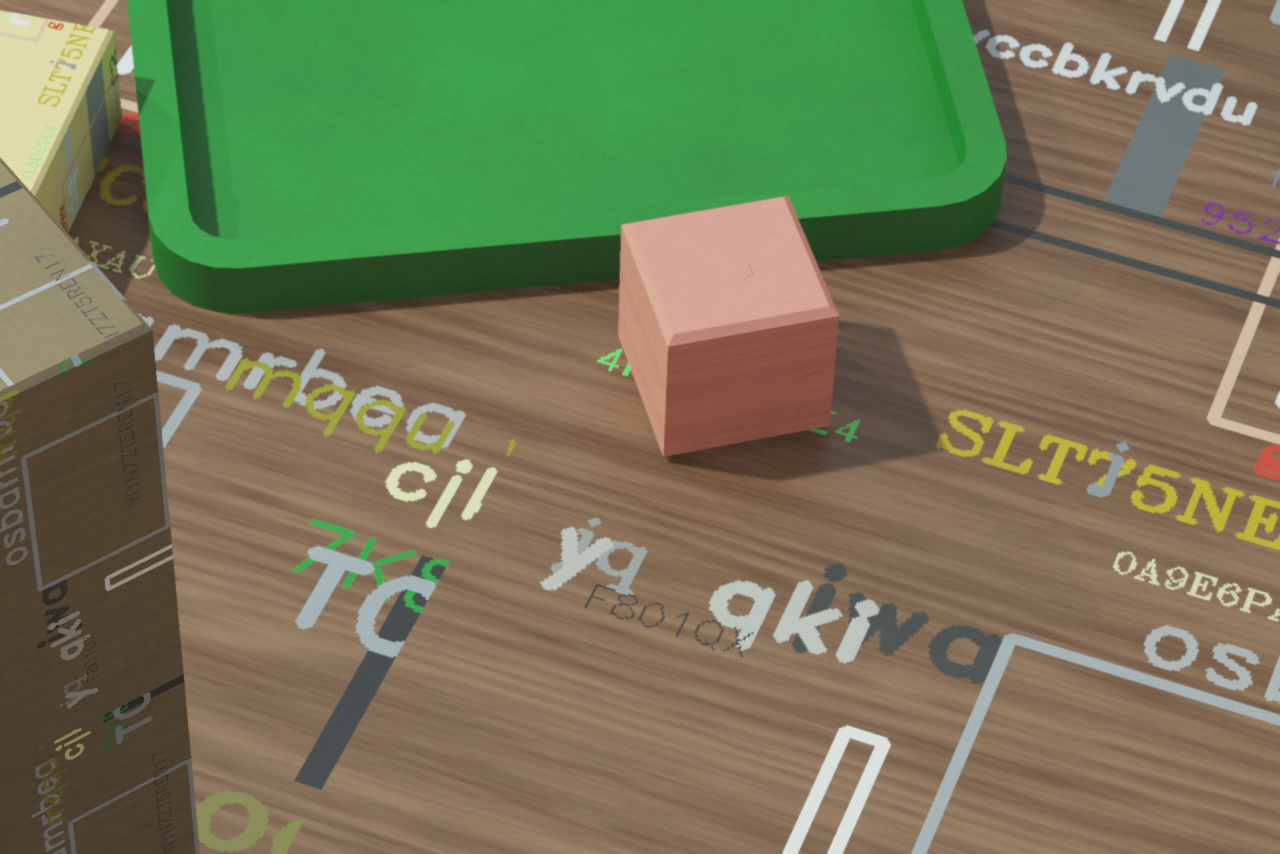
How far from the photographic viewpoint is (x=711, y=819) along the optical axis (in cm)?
64.2

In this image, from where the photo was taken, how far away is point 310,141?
0.740 metres

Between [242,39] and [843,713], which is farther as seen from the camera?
[242,39]

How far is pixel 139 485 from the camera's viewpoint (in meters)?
0.476

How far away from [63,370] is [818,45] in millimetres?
327

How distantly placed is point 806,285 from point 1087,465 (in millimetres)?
58

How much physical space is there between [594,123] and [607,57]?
0.059 feet

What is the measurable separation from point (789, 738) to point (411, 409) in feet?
0.310

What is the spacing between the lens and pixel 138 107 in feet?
2.406

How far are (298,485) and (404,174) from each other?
0.244 ft

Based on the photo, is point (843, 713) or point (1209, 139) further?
point (1209, 139)

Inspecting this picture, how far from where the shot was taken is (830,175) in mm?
737

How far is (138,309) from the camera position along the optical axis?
0.715 metres

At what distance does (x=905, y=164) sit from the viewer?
2.428ft

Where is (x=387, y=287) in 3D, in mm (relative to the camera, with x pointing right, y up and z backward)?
(-44, 24, -715)

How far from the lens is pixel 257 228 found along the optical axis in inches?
28.53

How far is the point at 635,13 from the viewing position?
76.6 centimetres

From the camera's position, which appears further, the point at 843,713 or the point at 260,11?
the point at 260,11

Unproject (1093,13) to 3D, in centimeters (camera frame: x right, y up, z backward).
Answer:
(8.6, 7.8, -77.4)

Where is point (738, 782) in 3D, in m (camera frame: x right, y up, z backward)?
(0.016, -0.056, -0.647)

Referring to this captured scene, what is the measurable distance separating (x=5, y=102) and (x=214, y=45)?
0.176ft
